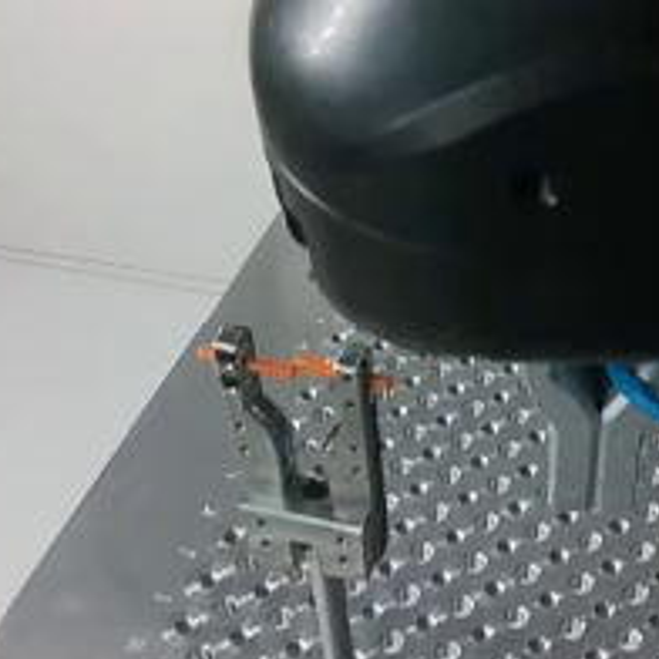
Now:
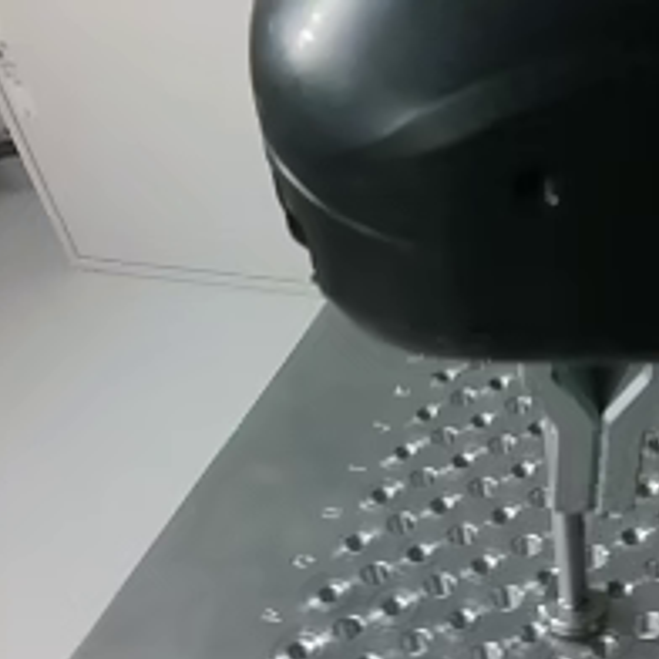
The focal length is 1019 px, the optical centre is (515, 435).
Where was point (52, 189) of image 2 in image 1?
out of view
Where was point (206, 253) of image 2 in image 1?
[35, 233]
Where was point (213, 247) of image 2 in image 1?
[43, 227]
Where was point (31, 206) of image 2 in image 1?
out of view
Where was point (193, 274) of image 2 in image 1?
[20, 252]
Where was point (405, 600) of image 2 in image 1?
out of view
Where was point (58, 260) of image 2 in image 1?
out of view
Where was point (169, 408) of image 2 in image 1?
out of view
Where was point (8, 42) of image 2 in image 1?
out of view
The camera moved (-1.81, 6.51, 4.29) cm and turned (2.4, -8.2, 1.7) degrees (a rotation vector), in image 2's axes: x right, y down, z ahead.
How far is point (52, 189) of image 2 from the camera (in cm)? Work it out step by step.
Match in image 1: out of view, so can't triangulate
Estimated depth ≈ 159.5 cm
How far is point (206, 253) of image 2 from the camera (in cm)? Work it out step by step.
Match in image 1: (35, 233)
Lens distortion: small
Corrected for the turn = (35, 233) rotated by (-2.4, 8.2, -1.7) degrees = (201, 298)
Shift in y = 298 − 253 = 45 px
Pixels from centre = 298 − 435 = -137 px
Depth = (focal length × move down − pixels from centre × move ahead) ÷ shift = (1019 × 6.51 − (-137) × 4.29) ÷ 45 = (6633.69 − (-587.73)) ÷ 45 = 7221.42 ÷ 45 = 160.5 cm
